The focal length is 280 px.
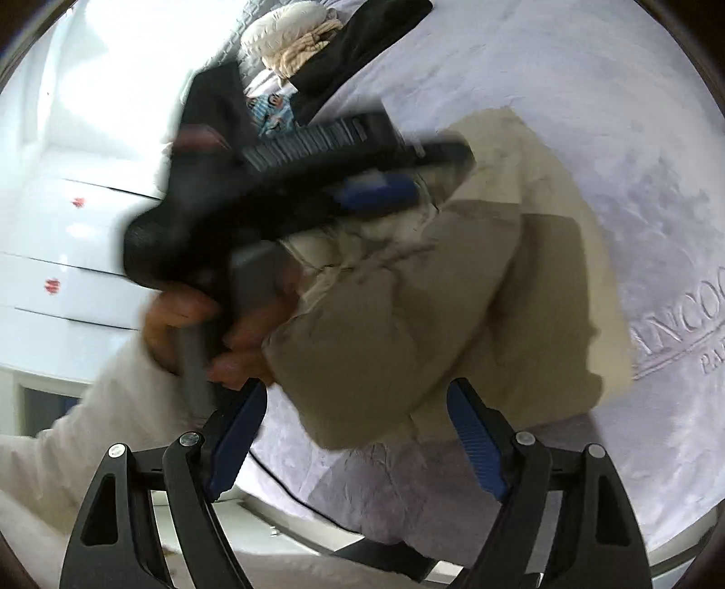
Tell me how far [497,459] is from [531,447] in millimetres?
12

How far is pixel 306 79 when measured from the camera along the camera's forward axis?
53.0 centimetres

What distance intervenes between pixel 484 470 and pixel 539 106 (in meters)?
0.324

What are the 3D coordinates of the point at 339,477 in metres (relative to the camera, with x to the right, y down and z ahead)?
(-0.019, 0.200, 0.288)

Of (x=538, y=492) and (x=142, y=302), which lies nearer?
(x=538, y=492)

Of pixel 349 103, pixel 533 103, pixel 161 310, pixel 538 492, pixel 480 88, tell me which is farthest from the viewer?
pixel 349 103

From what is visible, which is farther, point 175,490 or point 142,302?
point 142,302

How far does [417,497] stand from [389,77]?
63.1 cm

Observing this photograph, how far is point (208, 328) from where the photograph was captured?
0.127 metres

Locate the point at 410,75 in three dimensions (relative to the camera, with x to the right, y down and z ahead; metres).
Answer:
(0.093, -0.395, 0.342)

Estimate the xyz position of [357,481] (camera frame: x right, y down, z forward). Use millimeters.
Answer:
(2, 191, 268)

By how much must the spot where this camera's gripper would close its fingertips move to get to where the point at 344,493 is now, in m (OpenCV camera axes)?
(-0.015, 0.181, 0.149)

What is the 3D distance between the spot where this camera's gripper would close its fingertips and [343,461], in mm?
212

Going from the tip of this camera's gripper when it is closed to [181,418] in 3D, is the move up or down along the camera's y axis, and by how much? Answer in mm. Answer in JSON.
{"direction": "down", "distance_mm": 30}

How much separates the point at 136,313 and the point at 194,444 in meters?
1.998

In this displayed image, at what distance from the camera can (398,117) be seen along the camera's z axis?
0.347 meters

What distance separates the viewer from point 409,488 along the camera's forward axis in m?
0.221

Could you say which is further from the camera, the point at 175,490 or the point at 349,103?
the point at 349,103

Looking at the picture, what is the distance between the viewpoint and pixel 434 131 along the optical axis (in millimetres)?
290

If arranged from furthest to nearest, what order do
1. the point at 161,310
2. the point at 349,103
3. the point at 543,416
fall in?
1. the point at 349,103
2. the point at 543,416
3. the point at 161,310

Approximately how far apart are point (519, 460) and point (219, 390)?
0.142 metres

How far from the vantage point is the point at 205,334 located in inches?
4.99

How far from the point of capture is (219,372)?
0.431ft

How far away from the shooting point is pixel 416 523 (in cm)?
20.3

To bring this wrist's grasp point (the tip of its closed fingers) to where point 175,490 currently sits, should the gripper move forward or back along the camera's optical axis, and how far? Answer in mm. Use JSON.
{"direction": "back", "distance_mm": 81}

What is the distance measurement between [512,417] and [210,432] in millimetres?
184

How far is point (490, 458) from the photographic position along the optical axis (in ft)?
0.235
